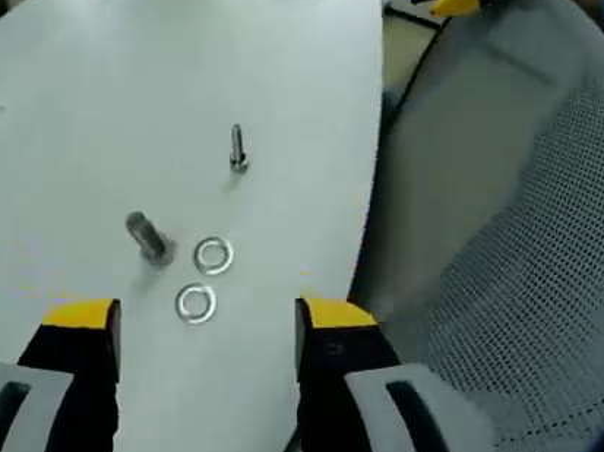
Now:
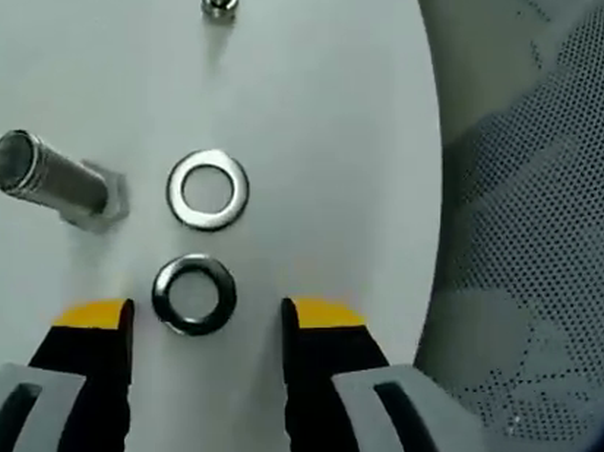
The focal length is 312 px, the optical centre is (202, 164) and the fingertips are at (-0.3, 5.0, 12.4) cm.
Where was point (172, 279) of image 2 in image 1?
[186, 298]
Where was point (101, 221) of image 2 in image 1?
[159, 262]
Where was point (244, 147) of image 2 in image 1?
[242, 242]
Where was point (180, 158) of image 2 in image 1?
[203, 240]
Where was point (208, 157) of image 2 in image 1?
[219, 242]
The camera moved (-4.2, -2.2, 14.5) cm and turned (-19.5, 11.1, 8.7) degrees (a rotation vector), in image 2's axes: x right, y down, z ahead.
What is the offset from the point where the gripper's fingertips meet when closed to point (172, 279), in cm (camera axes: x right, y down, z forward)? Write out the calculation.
In image 1: (186, 298)
Lens distortion: too large to triangulate
Estimated depth: about 13.1 cm
Right of the camera: about -1.3 cm
Down from the camera: about 5.1 cm
Offset = (right, down, depth) - fingertips = (-1.3, 5.1, 13.1) - (-0.3, 5.0, 12.4) = (-1.0, 0.1, 0.7) cm
If I closed now, would that point be between the fingertips? maybe
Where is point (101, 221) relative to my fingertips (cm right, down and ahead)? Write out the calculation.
In image 1: (159, 262)
Lens distortion: too large to triangulate
Estimated depth: about 14.0 cm
Right of the camera: about -4.8 cm
Down from the camera: about 2.7 cm
Offset = (right, down, depth) - fingertips = (-4.8, 2.7, 14.0) - (-0.3, 5.0, 12.4) = (-4.5, -2.3, 1.6) cm
If I closed now, would that point be between the fingertips? no
